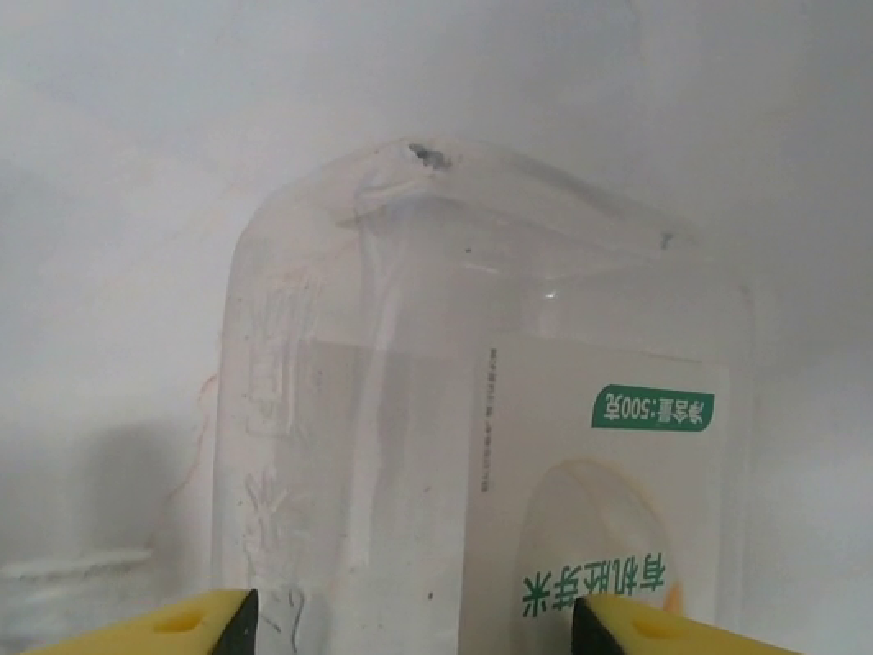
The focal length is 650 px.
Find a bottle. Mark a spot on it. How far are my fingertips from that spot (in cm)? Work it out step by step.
Where the fingertips would meet: pixel (419, 624), depth ≈ 9.4 cm
Bottle: pixel (404, 270), depth ≈ 17.3 cm
Forward = object depth - fingertip depth = 17.3 - 9.4 = 7.9 cm
Right of the fingertips ≈ -0.3 cm
Down from the fingertips ≈ -6.7 cm
Distance = sqrt(forward^2 + right^2 + down^2) = sqrt(7.9^2 + (-0.3)^2 + (-6.7)^2) = 10.4 cm
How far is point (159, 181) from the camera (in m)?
0.207
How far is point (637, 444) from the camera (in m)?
0.110
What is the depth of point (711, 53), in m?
0.146
